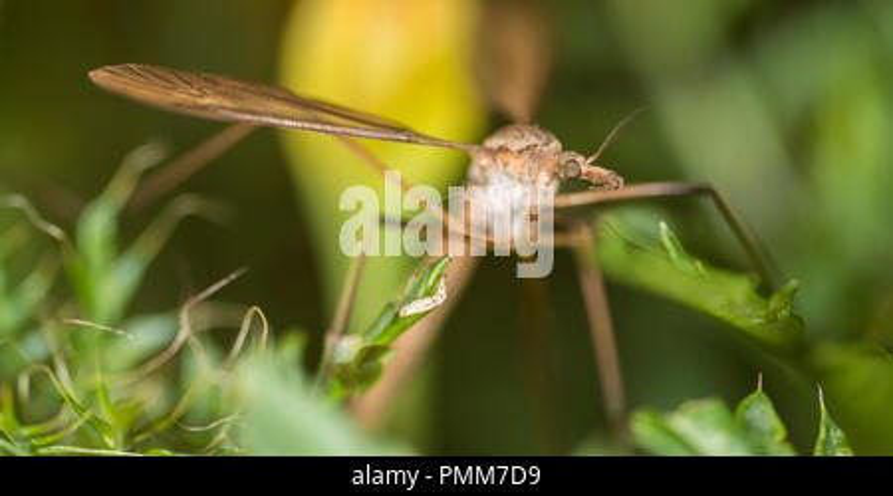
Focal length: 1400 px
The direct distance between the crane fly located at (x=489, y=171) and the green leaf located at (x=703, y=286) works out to 1.7 centimetres.
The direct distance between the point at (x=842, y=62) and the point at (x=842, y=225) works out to 1.1 centimetres.
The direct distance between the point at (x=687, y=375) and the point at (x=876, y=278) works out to 1.4 centimetres.
